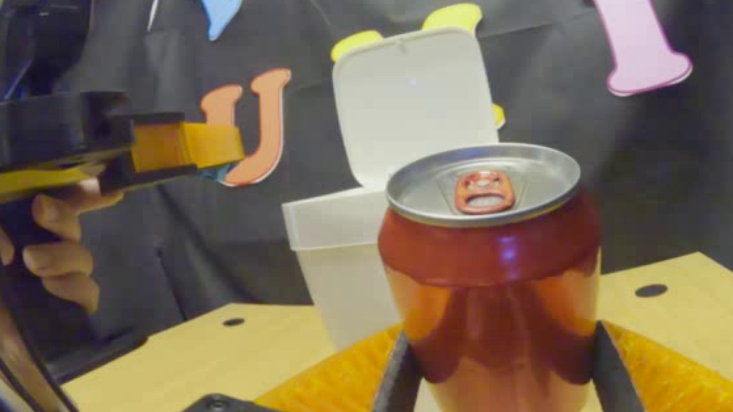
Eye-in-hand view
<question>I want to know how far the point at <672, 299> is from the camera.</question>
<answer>Around 49.2 centimetres</answer>
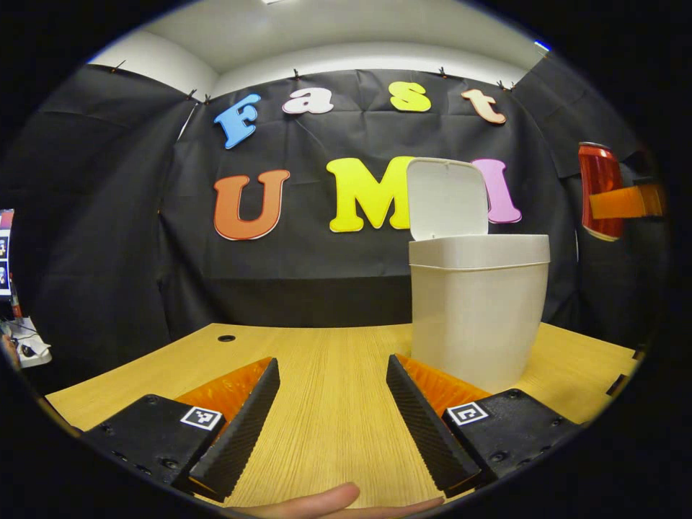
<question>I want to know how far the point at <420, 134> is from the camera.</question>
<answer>Around 71.9 centimetres</answer>
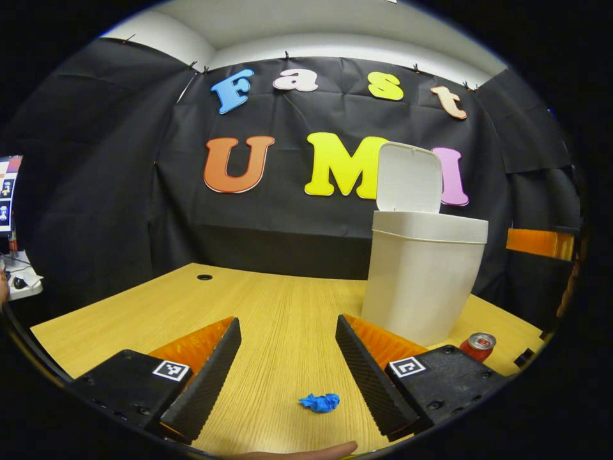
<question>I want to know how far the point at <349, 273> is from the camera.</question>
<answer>Around 73.8 centimetres</answer>
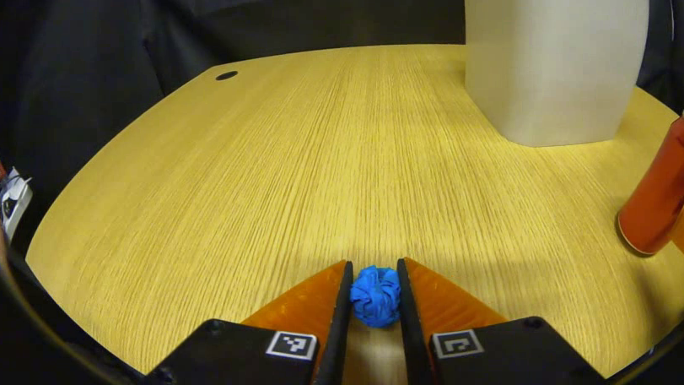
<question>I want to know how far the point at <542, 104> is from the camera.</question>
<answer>Around 17.5 centimetres</answer>
